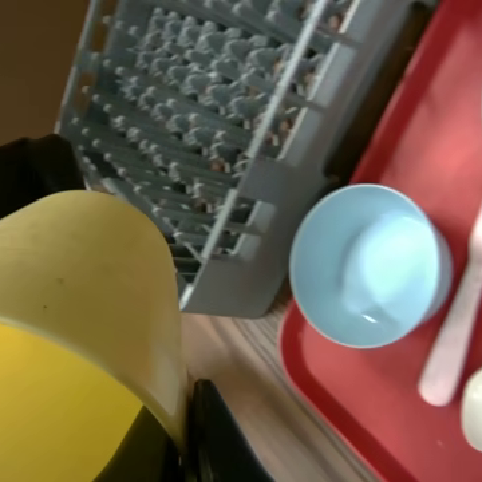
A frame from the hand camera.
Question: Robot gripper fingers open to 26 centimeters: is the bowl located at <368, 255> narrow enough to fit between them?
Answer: Yes

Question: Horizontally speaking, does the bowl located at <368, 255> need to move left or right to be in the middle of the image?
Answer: Left

